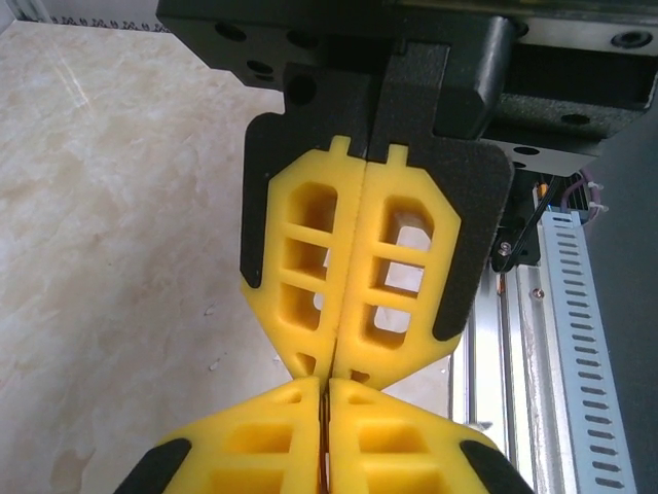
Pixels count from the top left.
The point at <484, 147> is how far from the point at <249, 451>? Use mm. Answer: 69 millimetres.
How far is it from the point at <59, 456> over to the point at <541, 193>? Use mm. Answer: 504 millimetres.
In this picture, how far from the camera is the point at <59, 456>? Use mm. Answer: 305 millimetres.
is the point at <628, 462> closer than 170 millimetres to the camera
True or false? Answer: False.
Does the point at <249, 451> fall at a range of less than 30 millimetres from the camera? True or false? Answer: False.
